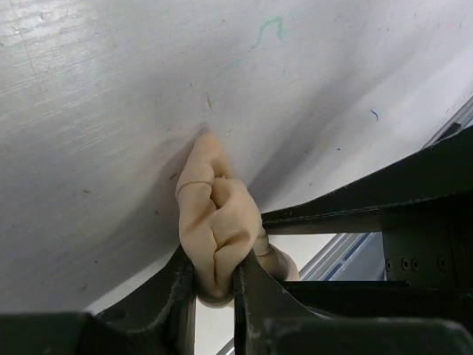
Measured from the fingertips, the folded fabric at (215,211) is 40mm away.
